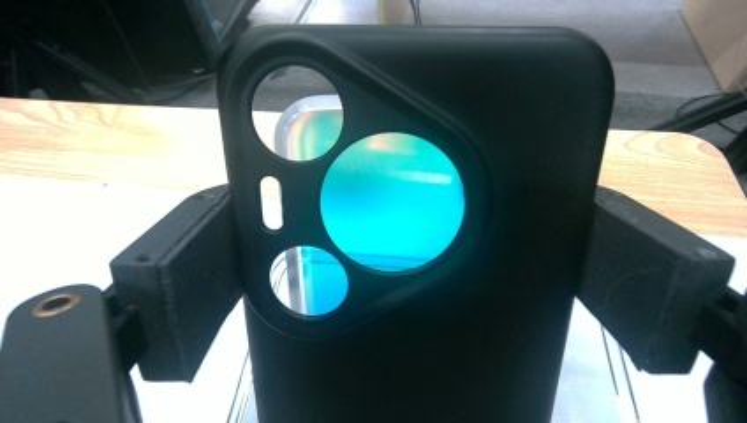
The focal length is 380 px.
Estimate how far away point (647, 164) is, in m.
0.258
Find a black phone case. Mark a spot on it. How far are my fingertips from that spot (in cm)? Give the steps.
Where the fingertips would meet: pixel (403, 233), depth ≈ 11.2 cm
Black phone case: pixel (437, 346), depth ≈ 9.4 cm
Ahead = object depth - fingertip depth = 9.4 - 11.2 = -1.8 cm
Right of the fingertips ≈ 0.7 cm
Down from the fingertips ≈ 2.7 cm
Total distance = √(ahead² + right² + down²) = √((-1.8)² + 0.7² + 2.7²) = 3.3 cm
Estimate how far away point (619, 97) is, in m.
1.364
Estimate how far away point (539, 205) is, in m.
0.082
